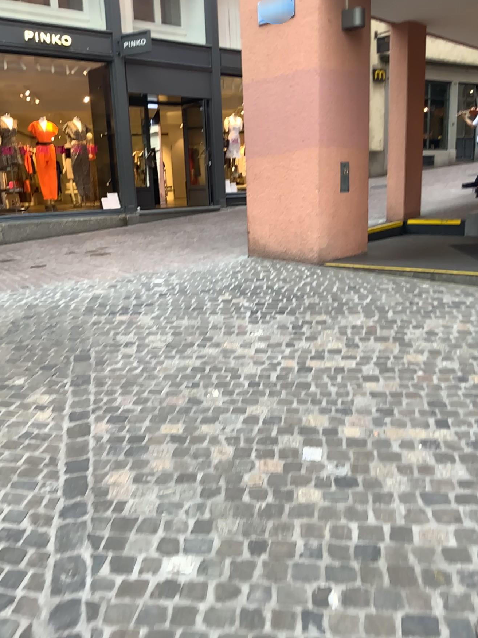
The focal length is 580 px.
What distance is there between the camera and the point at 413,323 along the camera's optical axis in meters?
4.07

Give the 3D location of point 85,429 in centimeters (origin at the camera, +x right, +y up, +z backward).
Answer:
(-77, -56, -291)

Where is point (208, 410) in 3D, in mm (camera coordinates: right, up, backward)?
(-159, -479, -3033)

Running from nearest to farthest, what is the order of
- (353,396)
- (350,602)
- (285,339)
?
(350,602)
(353,396)
(285,339)

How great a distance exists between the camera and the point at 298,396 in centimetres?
312

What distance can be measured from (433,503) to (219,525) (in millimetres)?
819

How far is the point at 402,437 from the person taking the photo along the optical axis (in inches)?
105

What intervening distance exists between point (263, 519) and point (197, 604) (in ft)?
1.47

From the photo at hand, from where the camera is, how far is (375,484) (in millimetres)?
2346

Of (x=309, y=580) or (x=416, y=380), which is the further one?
(x=416, y=380)

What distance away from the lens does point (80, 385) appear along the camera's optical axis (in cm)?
340

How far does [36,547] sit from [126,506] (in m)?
0.37

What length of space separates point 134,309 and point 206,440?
219 centimetres

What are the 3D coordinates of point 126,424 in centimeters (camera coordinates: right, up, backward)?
(-57, -54, -295)

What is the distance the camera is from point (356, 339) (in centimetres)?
385

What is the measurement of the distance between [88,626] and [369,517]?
3.43 ft

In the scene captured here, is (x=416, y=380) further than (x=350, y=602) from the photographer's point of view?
Yes

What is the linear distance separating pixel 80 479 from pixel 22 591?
2.07ft

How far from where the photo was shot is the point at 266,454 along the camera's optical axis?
261 cm

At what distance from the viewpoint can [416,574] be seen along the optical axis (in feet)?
6.19

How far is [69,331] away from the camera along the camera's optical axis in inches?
170

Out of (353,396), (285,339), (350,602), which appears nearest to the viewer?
(350,602)
